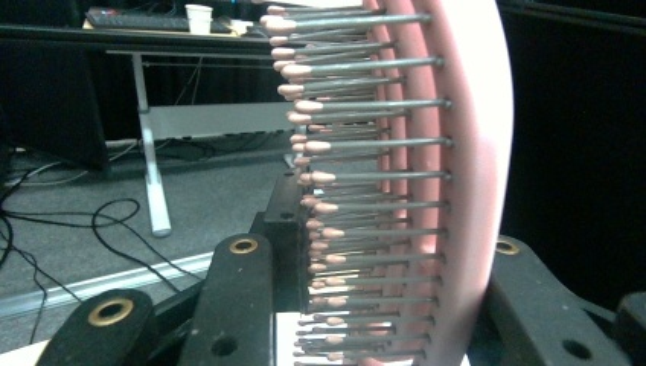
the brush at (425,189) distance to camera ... 6.3 centimetres
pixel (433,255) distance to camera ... 6.6 centimetres
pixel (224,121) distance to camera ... 160.9 centimetres
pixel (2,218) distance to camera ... 126.6 centimetres
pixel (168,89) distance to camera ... 155.1 centimetres
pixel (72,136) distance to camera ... 136.0 centimetres
